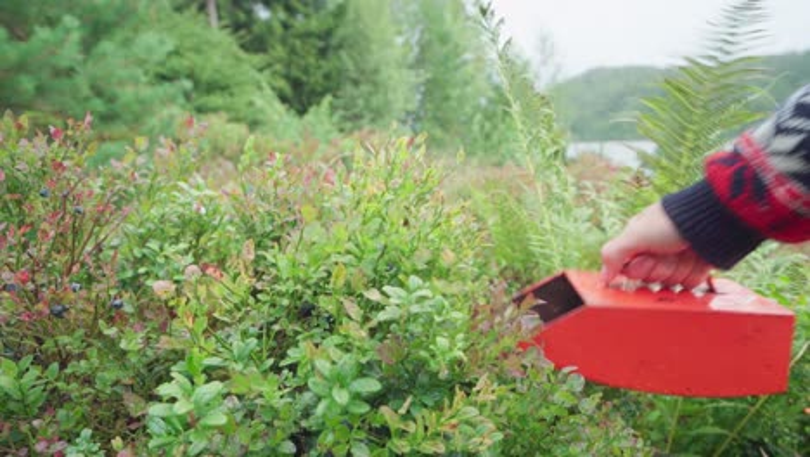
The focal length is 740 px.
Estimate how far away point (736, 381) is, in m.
0.587
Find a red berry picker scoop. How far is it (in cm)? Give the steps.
Pixel: (663, 336)
Edges: (514, 298), (788, 354)
Apparent size = √((788 − 514)² + (354 − 298)²) = 280 px
Physical size ≈ 22.0 cm
Depth = focal length × physical size / apparent size = 740 × 22.0 / 280 = 58.1 cm
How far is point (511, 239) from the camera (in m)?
0.866
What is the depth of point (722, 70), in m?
0.743
